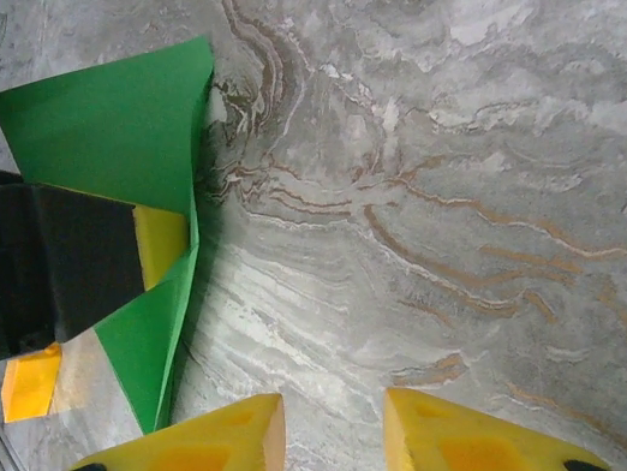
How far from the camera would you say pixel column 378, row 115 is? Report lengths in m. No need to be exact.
0.14 meters.
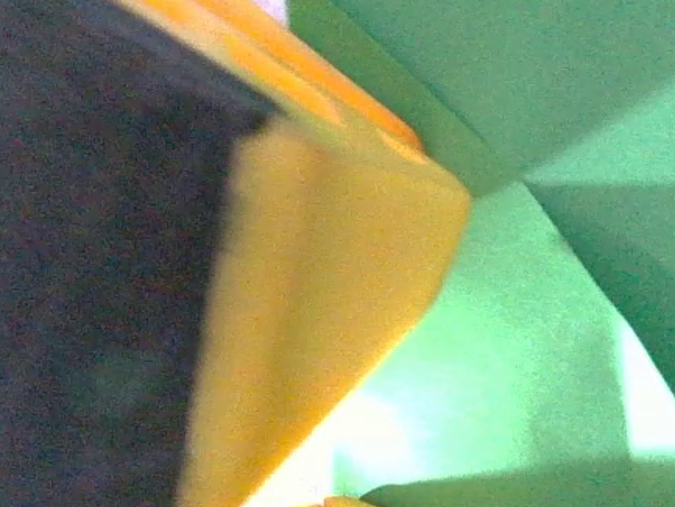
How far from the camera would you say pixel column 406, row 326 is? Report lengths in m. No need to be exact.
0.07 meters.
